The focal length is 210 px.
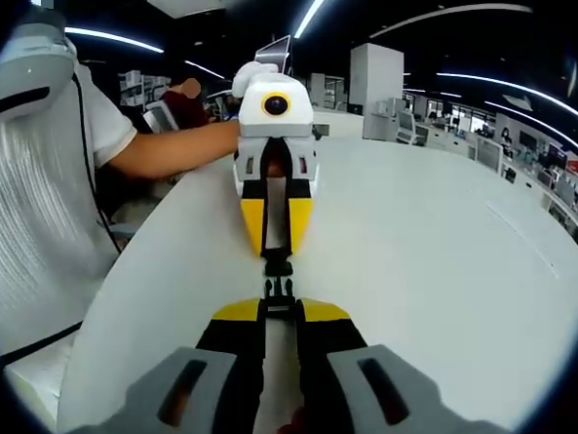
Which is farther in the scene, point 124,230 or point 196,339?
point 124,230

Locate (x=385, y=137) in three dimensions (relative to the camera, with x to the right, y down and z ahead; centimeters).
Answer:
(198.9, -162.2, 367.4)

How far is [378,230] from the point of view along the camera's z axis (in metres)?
0.212

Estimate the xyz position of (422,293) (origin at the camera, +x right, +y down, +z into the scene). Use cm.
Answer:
(11.1, 6.4, 13.7)

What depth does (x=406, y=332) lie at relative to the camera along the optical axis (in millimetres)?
111

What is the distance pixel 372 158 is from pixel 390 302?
1.324ft

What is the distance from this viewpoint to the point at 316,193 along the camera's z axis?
0.287 metres

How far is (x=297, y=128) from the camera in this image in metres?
0.173

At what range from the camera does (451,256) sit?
17.0 cm

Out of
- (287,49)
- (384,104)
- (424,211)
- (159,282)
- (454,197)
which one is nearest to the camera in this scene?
(159,282)

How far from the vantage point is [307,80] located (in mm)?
4749

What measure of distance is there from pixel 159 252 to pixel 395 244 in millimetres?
240

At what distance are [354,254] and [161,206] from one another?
257 millimetres

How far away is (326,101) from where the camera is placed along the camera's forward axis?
5.034m

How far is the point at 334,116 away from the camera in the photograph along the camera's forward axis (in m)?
1.885

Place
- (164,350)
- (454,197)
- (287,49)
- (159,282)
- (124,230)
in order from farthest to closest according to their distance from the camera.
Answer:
1. (287,49)
2. (124,230)
3. (454,197)
4. (159,282)
5. (164,350)

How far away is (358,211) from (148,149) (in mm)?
361

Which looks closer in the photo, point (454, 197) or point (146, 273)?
point (146, 273)

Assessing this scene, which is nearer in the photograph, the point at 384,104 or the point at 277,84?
the point at 277,84

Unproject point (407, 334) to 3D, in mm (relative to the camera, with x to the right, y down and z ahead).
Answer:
(83, 82, 109)

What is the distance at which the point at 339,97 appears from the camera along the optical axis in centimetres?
489.8

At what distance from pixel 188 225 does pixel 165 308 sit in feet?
0.364

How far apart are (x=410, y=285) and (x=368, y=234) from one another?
75 millimetres
